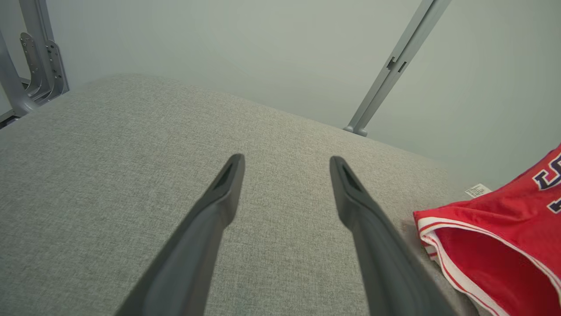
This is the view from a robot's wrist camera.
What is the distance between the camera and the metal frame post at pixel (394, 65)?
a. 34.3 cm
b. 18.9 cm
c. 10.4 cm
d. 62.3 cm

d.

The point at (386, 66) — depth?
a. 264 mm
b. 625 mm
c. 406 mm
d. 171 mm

b.

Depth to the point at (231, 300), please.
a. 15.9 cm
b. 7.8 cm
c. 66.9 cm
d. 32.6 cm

a.

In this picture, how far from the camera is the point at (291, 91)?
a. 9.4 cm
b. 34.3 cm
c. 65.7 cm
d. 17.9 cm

c.

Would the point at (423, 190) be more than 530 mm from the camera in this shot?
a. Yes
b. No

b.

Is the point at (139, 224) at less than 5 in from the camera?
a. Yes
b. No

b.

